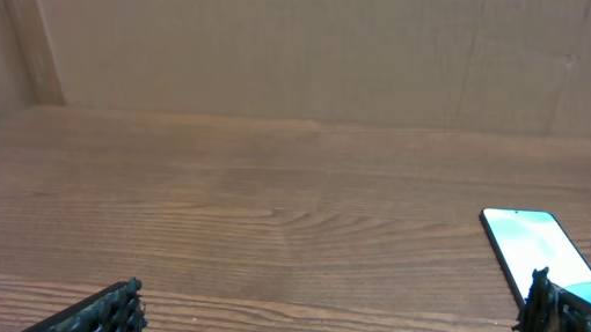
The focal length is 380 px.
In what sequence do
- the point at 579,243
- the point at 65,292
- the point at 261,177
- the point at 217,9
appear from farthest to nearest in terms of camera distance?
the point at 217,9 > the point at 261,177 > the point at 579,243 > the point at 65,292

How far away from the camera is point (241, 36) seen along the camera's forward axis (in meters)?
0.58

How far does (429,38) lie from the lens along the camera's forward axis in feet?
1.78

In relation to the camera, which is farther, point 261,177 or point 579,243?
point 261,177

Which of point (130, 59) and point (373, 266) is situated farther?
point (130, 59)

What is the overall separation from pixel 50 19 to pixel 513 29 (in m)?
0.71

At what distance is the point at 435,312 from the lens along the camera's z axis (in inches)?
11.37

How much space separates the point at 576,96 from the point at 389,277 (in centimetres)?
46.3

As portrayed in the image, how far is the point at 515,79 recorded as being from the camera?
1.802 feet

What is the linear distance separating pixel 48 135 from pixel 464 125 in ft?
2.11

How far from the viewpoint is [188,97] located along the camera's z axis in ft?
2.12

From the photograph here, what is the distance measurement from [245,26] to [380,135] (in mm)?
265

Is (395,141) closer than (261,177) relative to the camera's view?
No

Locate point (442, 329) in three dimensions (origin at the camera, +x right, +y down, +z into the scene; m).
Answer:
(0.112, 0.124, 0.276)

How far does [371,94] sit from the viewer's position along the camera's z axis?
59.4cm

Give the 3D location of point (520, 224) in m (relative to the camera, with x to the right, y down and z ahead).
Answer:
(0.231, 0.061, 0.367)

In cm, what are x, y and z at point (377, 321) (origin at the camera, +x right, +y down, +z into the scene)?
(6.3, 12.0, 28.4)

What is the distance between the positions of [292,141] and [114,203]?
9.73 inches

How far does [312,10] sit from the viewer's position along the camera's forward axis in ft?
1.80

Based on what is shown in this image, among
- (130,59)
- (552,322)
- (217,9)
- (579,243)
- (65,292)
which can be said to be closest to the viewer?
(552,322)

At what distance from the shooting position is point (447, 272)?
0.33 meters

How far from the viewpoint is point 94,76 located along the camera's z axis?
656 mm

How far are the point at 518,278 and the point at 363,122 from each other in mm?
363
